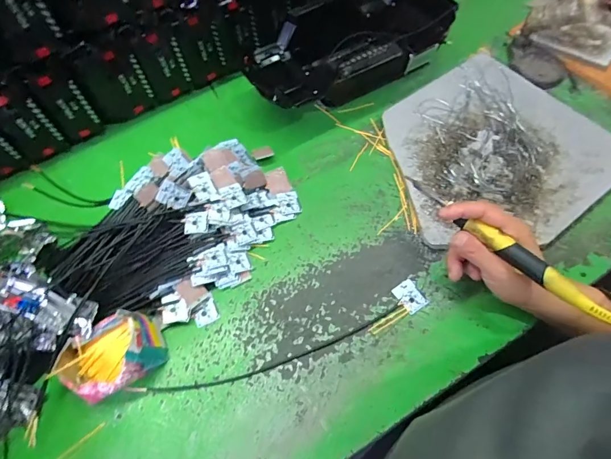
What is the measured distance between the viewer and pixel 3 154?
486 mm

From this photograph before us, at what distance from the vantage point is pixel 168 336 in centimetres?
40.4

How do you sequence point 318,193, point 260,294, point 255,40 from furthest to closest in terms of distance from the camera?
point 255,40
point 318,193
point 260,294

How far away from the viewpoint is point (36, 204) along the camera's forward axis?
0.50 meters

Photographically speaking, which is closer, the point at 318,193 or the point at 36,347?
the point at 36,347

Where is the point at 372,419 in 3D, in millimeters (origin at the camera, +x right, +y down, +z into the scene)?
(62, 177, 358)

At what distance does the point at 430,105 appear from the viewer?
0.53 metres

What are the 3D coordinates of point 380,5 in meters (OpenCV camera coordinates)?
(0.116, -0.346, 0.596)

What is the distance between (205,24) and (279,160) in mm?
201

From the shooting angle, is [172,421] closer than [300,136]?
Yes

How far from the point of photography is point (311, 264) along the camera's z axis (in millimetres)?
437

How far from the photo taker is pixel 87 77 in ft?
1.62

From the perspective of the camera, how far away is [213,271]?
0.42 metres

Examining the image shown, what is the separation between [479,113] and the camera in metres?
0.52

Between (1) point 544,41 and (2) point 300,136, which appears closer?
(2) point 300,136

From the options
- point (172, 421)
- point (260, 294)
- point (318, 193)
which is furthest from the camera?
point (318, 193)

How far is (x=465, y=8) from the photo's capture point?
0.72 metres

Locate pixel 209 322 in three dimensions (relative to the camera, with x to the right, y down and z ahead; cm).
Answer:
(-10.2, 9.8, 41.0)

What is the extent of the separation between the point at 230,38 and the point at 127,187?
9.97 inches

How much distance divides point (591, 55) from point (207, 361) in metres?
0.67

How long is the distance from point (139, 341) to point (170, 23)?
387 mm

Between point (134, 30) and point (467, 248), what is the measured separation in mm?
460

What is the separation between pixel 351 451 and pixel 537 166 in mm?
389
